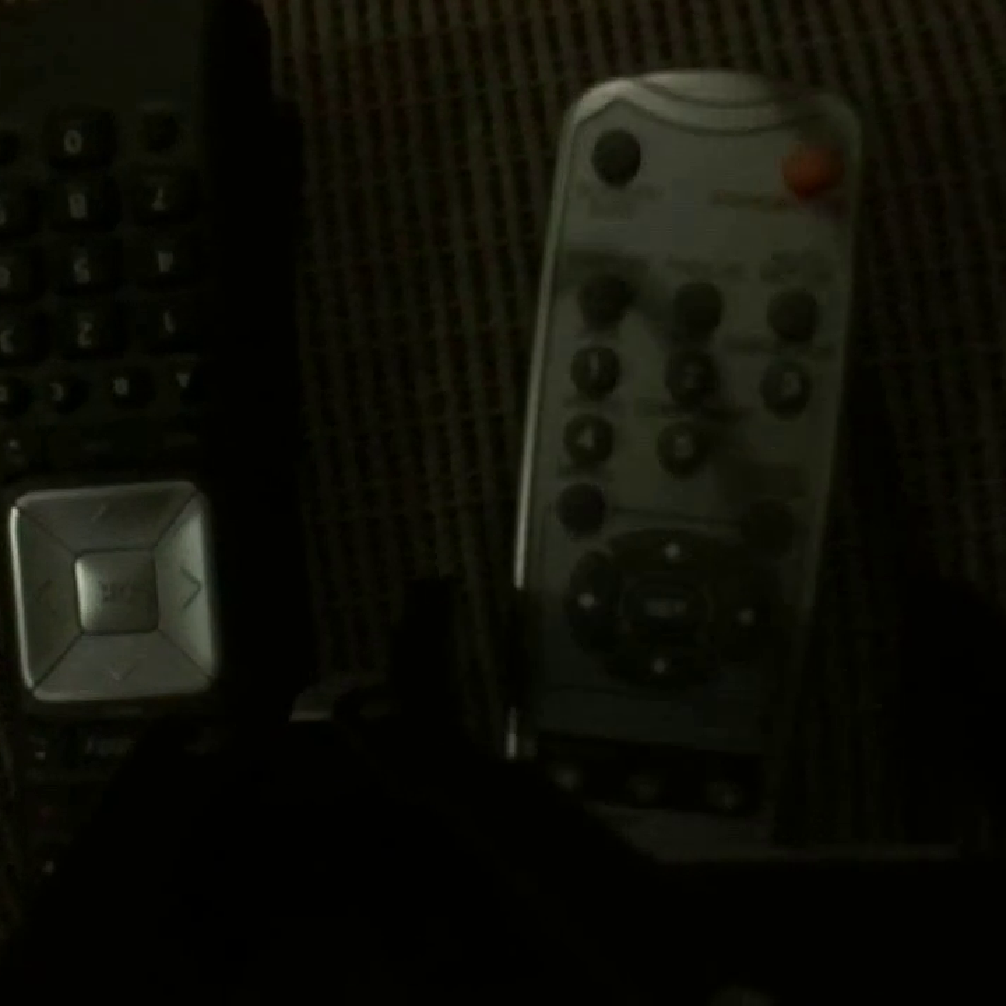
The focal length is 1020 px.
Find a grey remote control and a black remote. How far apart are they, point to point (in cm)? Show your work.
Grey remote control: pixel (689, 354), depth ≈ 15.2 cm
Black remote: pixel (118, 123), depth ≈ 16.1 cm
Gap across the image ≈ 9.6 cm
Depth gap = 16.1 - 15.2 = 0.9 cm
Straight-line distance = sqrt(gap across the image^2 + depth gap^2) = sqrt(9.6^2 + 0.9^2) = 9.6 cm
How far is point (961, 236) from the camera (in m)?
0.176
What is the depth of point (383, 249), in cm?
18.5
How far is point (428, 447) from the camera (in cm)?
18.1
